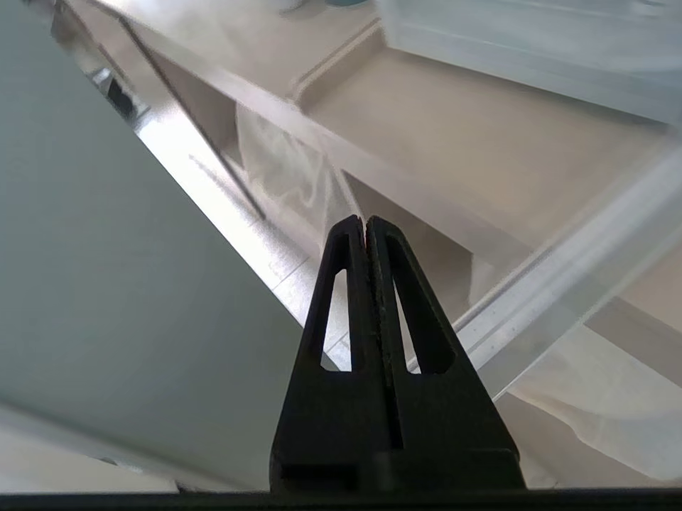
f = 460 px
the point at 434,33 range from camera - 0.516 m.
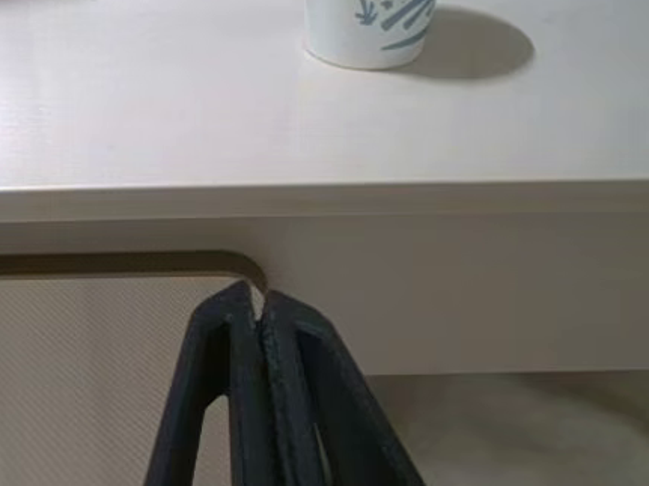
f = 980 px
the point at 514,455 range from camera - 0.689 m.
